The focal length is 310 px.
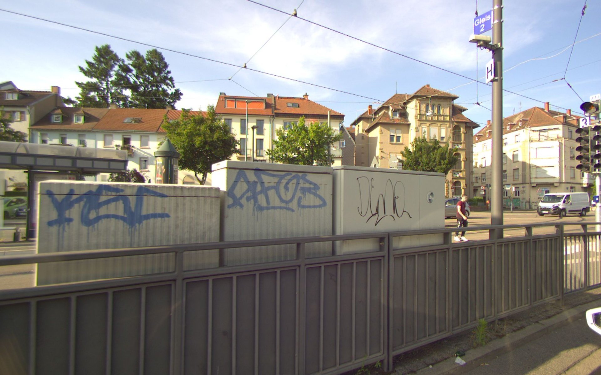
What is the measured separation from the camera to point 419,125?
4412cm

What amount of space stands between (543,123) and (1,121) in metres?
80.6

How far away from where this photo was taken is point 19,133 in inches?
1446

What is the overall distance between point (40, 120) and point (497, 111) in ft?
175

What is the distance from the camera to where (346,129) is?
70.6m

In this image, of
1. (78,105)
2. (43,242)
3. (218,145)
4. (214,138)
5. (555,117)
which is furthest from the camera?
(555,117)

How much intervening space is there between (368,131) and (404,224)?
162 ft

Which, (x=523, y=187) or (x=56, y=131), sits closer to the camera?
(x=56, y=131)

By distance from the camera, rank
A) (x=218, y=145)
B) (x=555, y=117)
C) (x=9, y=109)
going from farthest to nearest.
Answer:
(x=555, y=117) > (x=9, y=109) > (x=218, y=145)

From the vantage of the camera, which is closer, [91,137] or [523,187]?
[91,137]

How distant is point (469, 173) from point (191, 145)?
4006cm

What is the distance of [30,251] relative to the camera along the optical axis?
7.95 meters

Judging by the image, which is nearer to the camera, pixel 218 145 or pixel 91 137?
pixel 218 145

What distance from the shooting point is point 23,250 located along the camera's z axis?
793 centimetres

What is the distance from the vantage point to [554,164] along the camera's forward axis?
5342 cm

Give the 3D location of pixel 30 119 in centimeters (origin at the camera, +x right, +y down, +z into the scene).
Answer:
(-3556, -888, 4028)

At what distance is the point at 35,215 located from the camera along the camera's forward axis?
10294 mm

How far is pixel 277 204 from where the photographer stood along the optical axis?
1924 mm

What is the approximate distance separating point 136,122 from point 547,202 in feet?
160

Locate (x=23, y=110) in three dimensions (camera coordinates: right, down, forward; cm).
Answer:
(-3620, -995, 3998)

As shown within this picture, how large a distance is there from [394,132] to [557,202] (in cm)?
2209

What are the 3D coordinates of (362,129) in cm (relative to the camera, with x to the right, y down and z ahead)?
(979, -951, 5051)

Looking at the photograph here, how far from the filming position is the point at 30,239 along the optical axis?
9410 millimetres
